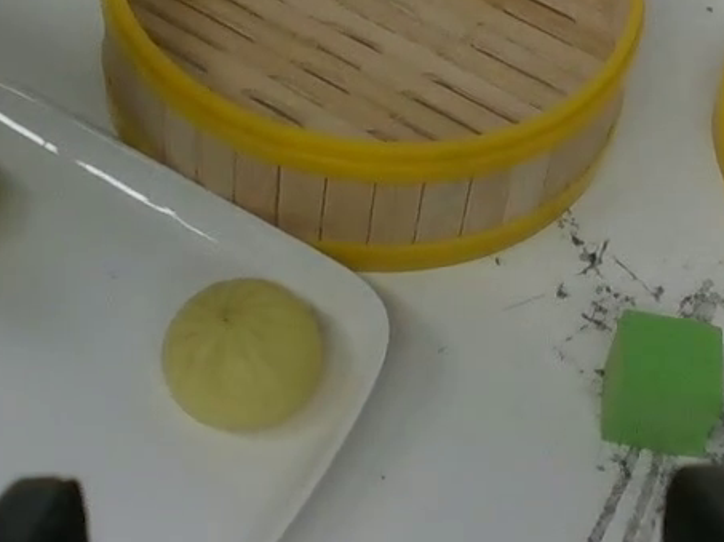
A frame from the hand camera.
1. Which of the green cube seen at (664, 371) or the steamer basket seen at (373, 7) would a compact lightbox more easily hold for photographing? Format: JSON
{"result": "the green cube"}
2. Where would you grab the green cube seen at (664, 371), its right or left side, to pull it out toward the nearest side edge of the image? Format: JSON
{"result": "right"}
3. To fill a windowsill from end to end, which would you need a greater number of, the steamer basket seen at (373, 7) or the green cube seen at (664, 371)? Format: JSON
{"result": "the green cube"}
